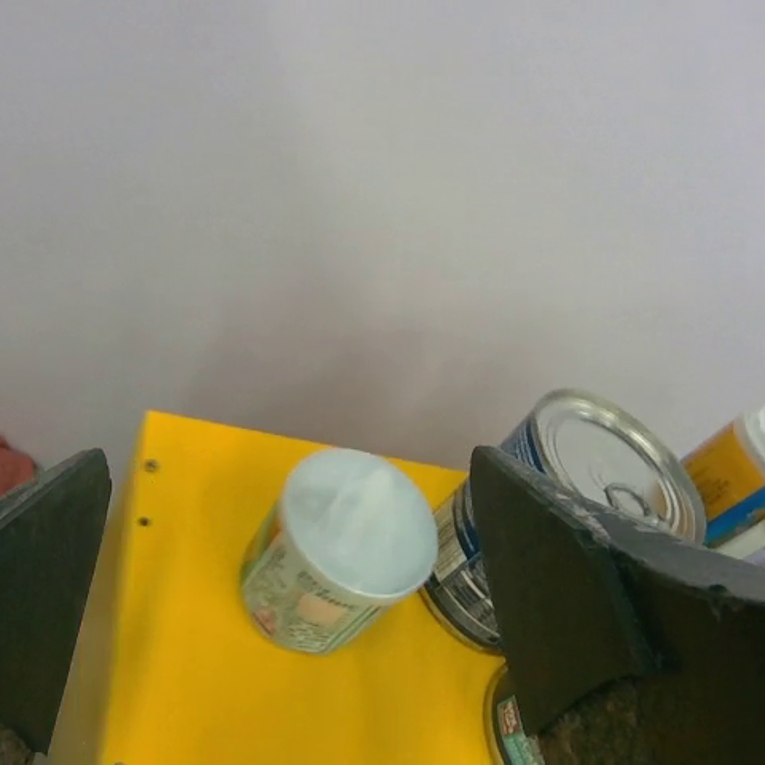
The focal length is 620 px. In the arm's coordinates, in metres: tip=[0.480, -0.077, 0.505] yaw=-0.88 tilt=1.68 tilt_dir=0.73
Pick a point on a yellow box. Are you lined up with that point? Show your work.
Yellow box: at (176, 681)
Where the gripper would land, going straight down: (152, 682)
Error right in the picture ≈ 0.009 m
Error up in the picture ≈ 0.002 m
Picture right, in the arm's axes = (cos(yaw), sin(yaw)) = (cos(-0.88), sin(-0.88)) = (0.637, -0.771)
Picture up, in the arm's axes = (-sin(yaw), cos(yaw)) = (0.771, 0.637)
Move = error right × picture right + error up × picture up = 0.009 × (0.637, -0.771) + 0.002 × (0.771, 0.637) = (0.007, -0.006) m
Goal = tip + move = (0.480, -0.077) + (0.007, -0.006) = (0.487, -0.083) m
Distance to move = √(0.007² + (-0.006)²) = 0.009 m
Lined up (within 0.02 m)? 0.009 < 0.02, so yes
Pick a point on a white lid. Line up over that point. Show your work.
White lid: at (356, 517)
Where the gripper would land, going straight down: (152, 682)
Error right in the picture ≈ 0.058 m
Error up in the picture ≈ 0.045 m
Picture right, in the arm's axes = (cos(yaw), sin(yaw)) = (cos(-0.88), sin(-0.88)) = (0.637, -0.771)
Picture up, in the arm's axes = (-sin(yaw), cos(yaw)) = (0.771, 0.637)
Move = error right × picture right + error up × picture up = 0.058 × (0.637, -0.771) + 0.045 × (0.771, 0.637) = (0.072, -0.016) m
Goal = tip + move = (0.480, -0.077) + (0.072, -0.016) = (0.552, -0.093) m
Distance to move = √(0.072² + (-0.016)²) = 0.074 m
Lined up to begin with (within 0.02 m)? 0.074 ≥ 0.02, so no
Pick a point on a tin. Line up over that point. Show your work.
Tin: at (579, 439)
Where the gripper would land, going straight down: (152, 682)
Error right in the picture ≈ 0.152 m
Error up in the picture ≈ 0.083 m
Picture right, in the arm's axes = (cos(yaw), sin(yaw)) = (cos(-0.88), sin(-0.88)) = (0.637, -0.771)
Picture up, in the arm's axes = (-sin(yaw), cos(yaw)) = (0.771, 0.637)
Move = error right × picture right + error up × picture up = 0.152 × (0.637, -0.771) + 0.083 × (0.771, 0.637) = (0.161, -0.064) m
Goal = tip + move = (0.480, -0.077) + (0.161, -0.064) = (0.641, -0.141) m
Distance to move = √(0.161² + (-0.064)²) = 0.173 m
Lined up to begin with (within 0.02 m)? 0.173 ≥ 0.02, so no
